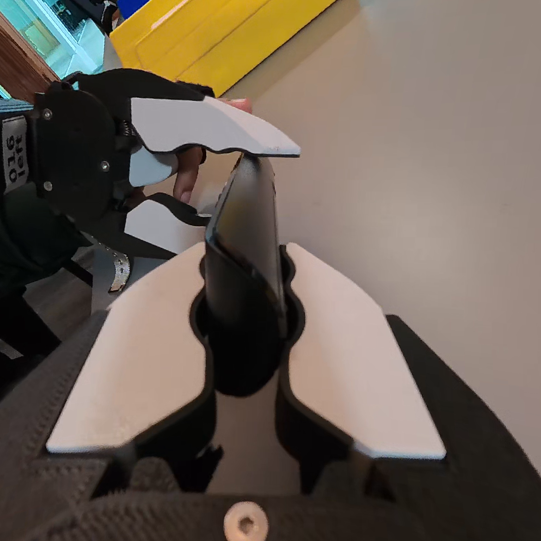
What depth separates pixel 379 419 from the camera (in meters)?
0.071

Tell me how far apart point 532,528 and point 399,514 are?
0.069ft

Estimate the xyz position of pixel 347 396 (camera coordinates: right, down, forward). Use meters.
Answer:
(0.015, 0.025, 0.075)

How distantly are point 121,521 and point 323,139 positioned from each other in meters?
0.298

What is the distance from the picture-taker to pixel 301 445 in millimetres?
75

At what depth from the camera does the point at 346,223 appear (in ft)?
0.781

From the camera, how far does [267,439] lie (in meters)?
0.178

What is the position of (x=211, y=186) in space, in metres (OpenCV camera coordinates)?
(-0.056, -0.078, 0.344)

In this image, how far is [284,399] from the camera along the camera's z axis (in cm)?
7.5

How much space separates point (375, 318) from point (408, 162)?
18.2 centimetres

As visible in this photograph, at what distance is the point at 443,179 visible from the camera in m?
0.224

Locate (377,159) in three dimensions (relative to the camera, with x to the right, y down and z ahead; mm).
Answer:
(72, -77, 261)

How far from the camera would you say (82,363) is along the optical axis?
77mm

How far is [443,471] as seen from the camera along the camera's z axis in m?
0.064

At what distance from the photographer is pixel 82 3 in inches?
74.07

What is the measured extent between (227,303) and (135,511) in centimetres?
4.5
